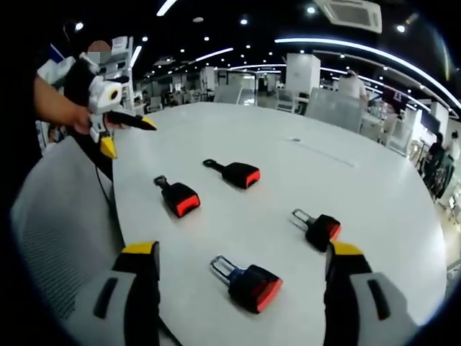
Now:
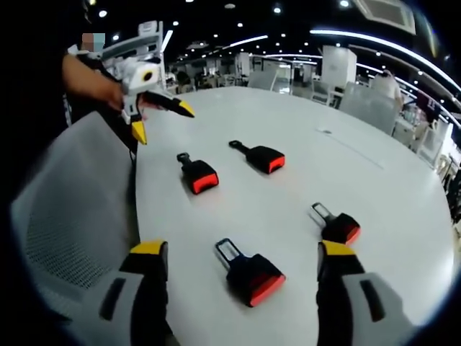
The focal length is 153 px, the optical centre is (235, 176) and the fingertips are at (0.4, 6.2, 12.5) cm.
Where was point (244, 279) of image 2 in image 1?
[246, 289]
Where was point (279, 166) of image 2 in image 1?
[255, 180]
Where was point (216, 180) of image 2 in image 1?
[197, 201]
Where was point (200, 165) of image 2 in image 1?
[179, 187]
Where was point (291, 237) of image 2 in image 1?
[278, 244]
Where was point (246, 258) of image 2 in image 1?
[242, 270]
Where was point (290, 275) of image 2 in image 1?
[285, 278]
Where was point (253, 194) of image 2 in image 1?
[234, 210]
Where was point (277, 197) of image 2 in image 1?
[258, 209]
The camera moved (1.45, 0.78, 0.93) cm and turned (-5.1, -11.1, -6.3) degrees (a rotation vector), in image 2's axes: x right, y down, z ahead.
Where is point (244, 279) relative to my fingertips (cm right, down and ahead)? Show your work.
In image 1: (246, 289)
Lens distortion: too large to triangulate
Depth ≈ 12.0 cm
Right of the camera ≈ 0.9 cm
Down from the camera ≈ 9.7 cm
Offset = (right, down, depth) - fingertips = (0.9, 9.7, 12.0) - (0.4, 6.2, 12.5) = (0.5, 3.5, -0.5) cm
Would the fingertips close on that exact spot? no
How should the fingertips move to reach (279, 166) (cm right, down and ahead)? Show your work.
In image 1: (255, 180)
Lens distortion: small
Without the rotation = (255, 180) rotated by (5.1, 11.1, 6.3) degrees = (286, 170)
Parallax in x = 286 - 279 = 7 px, too small to triangulate
Depth ≈ 28.6 cm
Right of the camera ≈ 8.3 cm
Down from the camera ≈ -2.1 cm
Offset = (right, down, depth) - fingertips = (8.3, -2.1, 28.6) - (0.4, 6.2, 12.5) = (7.9, -8.3, 16.1) cm
Would the fingertips close on that exact spot? no
